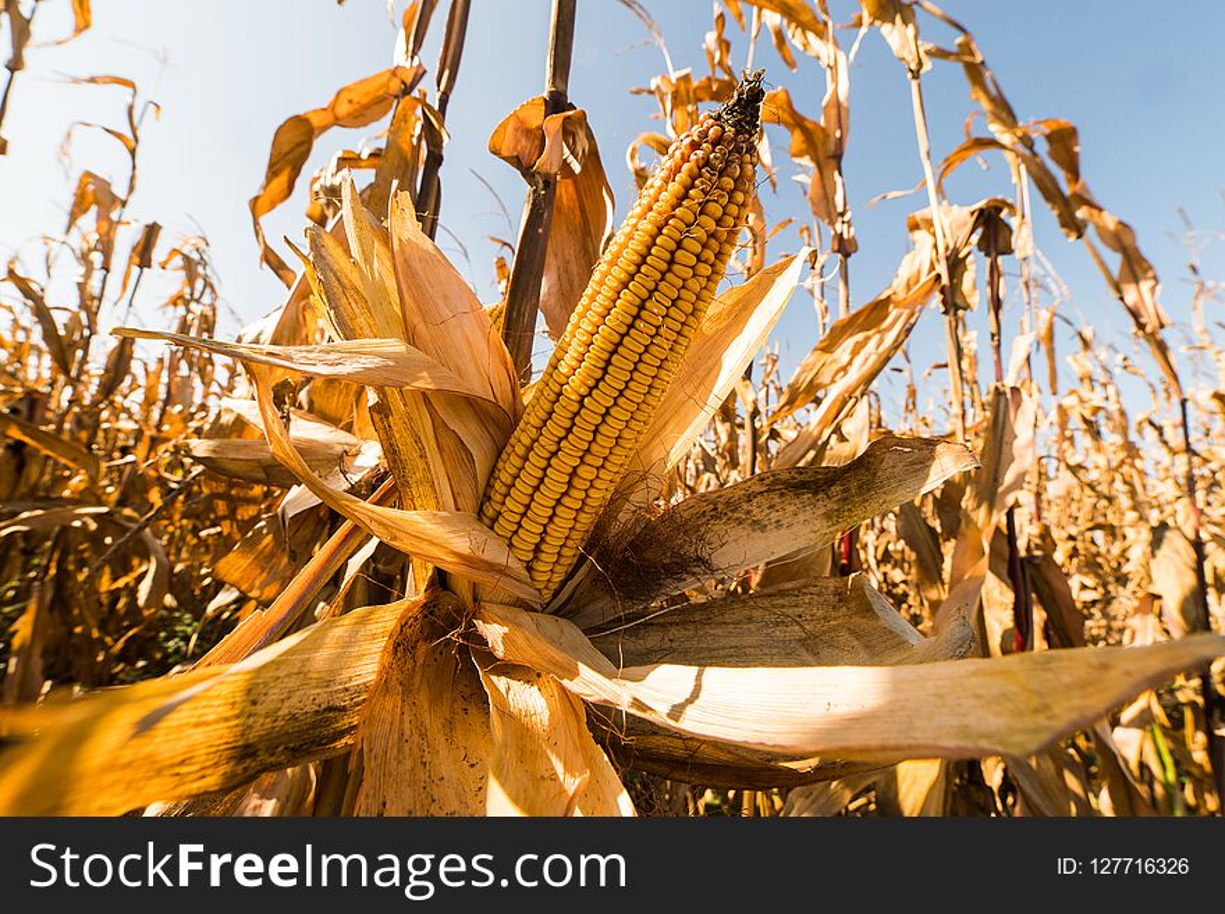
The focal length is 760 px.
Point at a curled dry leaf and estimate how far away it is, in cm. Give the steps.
Position in the image: (774, 518)
Endpoints: (574, 601), (966, 448)
Size in pixels = sqrt((966 - 574)^2 + (601 - 448)^2) = 421 px
True size: about 16.3 cm
Distance from the camera = focal length * true size / size in pixels = 760 * 16.3 / 421 = 29.4 cm
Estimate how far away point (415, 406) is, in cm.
25.5
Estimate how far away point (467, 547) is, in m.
0.246
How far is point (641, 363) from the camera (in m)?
0.253
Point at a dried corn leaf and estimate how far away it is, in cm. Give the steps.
Position in the image: (777, 630)
Endpoints: (588, 633), (966, 628)
Size in pixels = sqrt((966 - 588)^2 + (633 - 628)^2) = 378 px
True size: about 13.9 cm
Distance from the camera = focal length * true size / size in pixels = 760 * 13.9 / 378 = 27.9 cm
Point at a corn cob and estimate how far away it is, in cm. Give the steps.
Position in the image: (627, 342)
Endpoints: (518, 555), (756, 75)
Size in pixels = sqrt((756 - 518)^2 + (555 - 75)^2) = 536 px
True size: about 18.1 cm
Distance from the camera = focal length * true size / size in pixels = 760 * 18.1 / 536 = 25.7 cm
